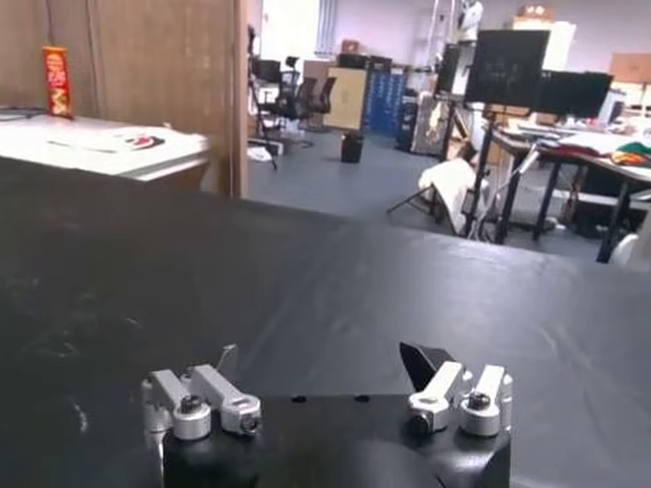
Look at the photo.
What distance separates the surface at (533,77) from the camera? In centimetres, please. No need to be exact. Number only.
197
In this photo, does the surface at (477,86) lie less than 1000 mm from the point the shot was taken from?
no
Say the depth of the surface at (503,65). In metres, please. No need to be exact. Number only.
2.04
